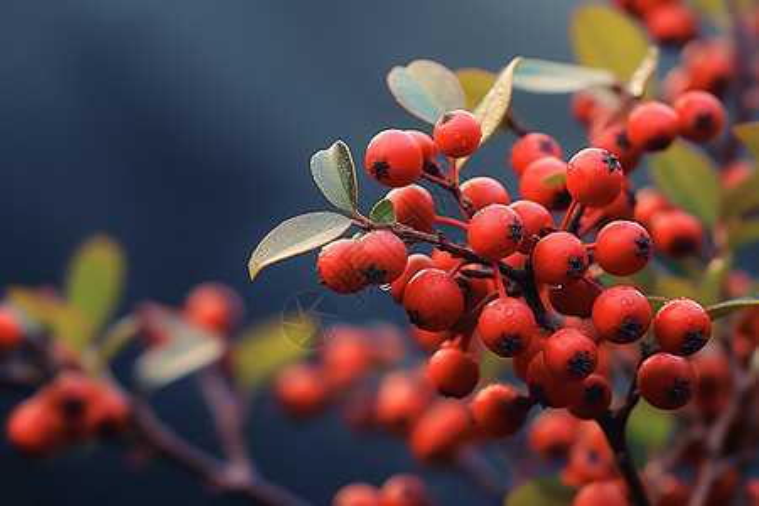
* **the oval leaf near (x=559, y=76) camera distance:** 17cm
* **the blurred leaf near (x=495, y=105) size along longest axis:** 2cm
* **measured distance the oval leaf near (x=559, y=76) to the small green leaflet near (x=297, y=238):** 6cm
